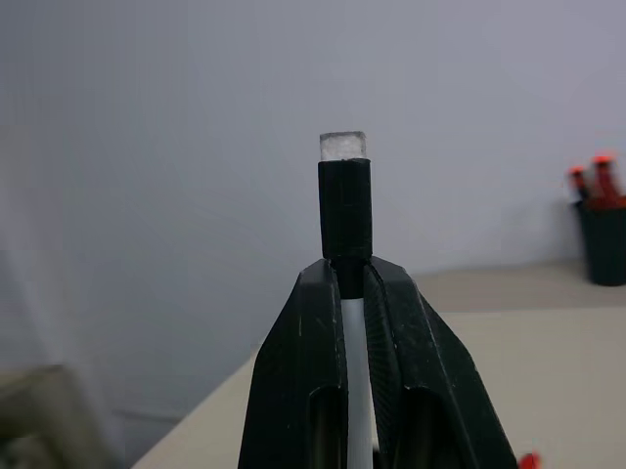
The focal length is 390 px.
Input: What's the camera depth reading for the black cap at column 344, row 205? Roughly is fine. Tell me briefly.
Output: The black cap at column 344, row 205 is at a depth of 10 cm.
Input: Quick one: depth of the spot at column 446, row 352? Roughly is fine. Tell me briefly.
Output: The spot at column 446, row 352 appears at a camera distance of 7 cm.
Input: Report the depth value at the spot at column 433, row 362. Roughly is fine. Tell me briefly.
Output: The depth of the spot at column 433, row 362 is 6 cm.
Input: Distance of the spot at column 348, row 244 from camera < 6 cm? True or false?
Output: false
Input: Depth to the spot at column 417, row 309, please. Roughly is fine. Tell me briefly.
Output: The camera sees the spot at column 417, row 309 at a depth of 7 cm.
